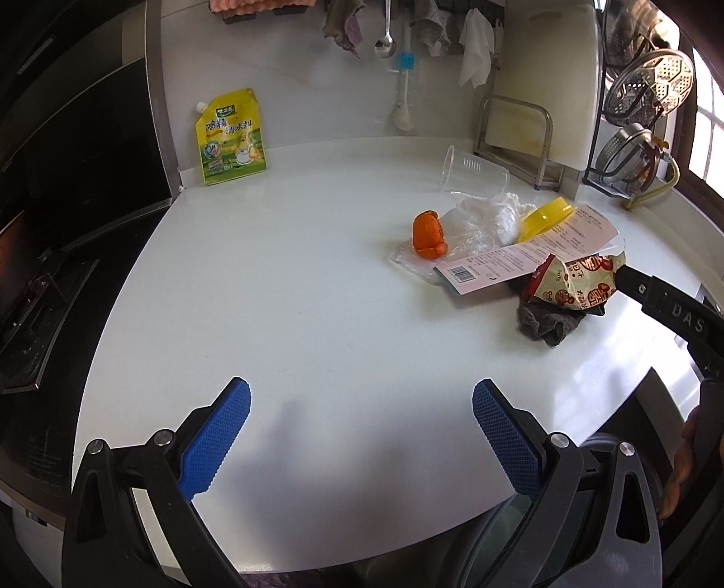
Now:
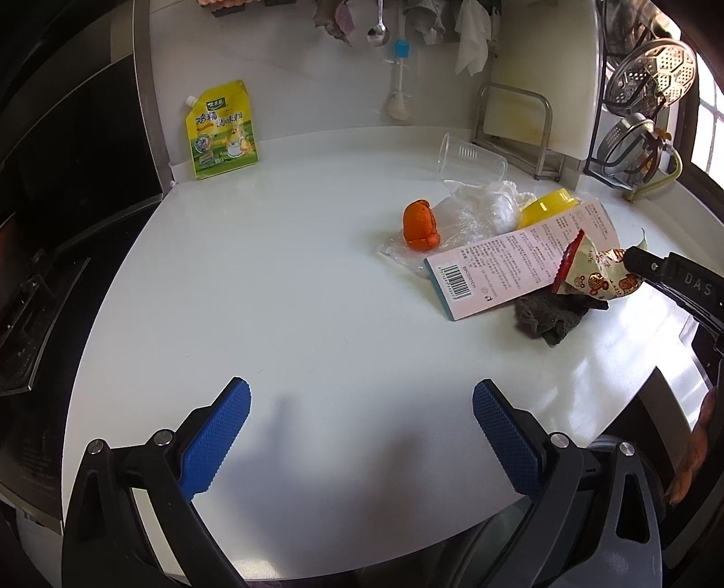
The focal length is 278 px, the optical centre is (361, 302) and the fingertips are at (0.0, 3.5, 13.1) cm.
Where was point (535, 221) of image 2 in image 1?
[536, 231]
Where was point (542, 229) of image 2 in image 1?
[542, 237]
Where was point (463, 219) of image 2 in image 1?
[468, 229]
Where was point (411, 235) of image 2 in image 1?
[420, 244]
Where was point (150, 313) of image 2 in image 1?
[161, 315]
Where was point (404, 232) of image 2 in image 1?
[413, 241]
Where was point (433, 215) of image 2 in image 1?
[440, 225]
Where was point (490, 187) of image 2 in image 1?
[494, 199]
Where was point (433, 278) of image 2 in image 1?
[442, 284]
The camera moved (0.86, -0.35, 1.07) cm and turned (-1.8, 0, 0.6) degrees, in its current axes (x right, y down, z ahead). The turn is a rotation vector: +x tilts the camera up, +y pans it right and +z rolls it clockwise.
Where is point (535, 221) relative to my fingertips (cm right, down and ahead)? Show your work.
Same point in image 1: (536, 231)
Lens distortion: too large to triangulate
Depth by eye ≈ 19.8 cm
Right of the camera ≈ 15.0 cm
Down from the camera ≈ -6.9 cm
Offset = (right, down, depth) - fingertips = (15.0, -6.9, 19.8) - (0.0, 3.5, 13.1) = (15.0, -10.4, 6.7) cm
Between the fingers? no
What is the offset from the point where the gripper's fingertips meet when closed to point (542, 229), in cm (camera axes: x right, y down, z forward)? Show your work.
Same point in image 1: (542, 237)
Lens distortion: too large to triangulate
Depth by eye ≈ 19.2 cm
Right of the camera ≈ 15.2 cm
Down from the camera ≈ -6.2 cm
Offset = (right, down, depth) - fingertips = (15.2, -6.2, 19.2) - (0.0, 3.5, 13.1) = (15.2, -9.7, 6.1) cm
Between the fingers? no
